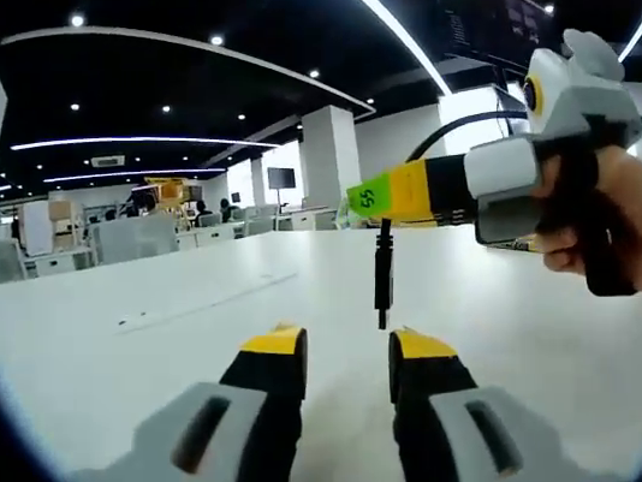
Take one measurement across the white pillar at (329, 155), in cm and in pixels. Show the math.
True size ~ 94.0 cm
Opposite edges: (305, 157), (357, 154)
Size in the image = sqrt((357 - 305)**2 + (157 - 154)**2) = 52 px
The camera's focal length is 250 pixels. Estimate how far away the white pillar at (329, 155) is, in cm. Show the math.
Depth = focal length * true size / size in the image = 250 * 94.0 / 52 = 451.9 cm
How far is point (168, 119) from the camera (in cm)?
370.5
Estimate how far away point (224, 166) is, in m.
5.930
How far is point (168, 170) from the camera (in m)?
5.375
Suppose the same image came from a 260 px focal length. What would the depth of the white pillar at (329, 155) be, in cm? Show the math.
Depth = focal length * true size / size in the image = 260 * 94.0 / 52 = 470.0 cm
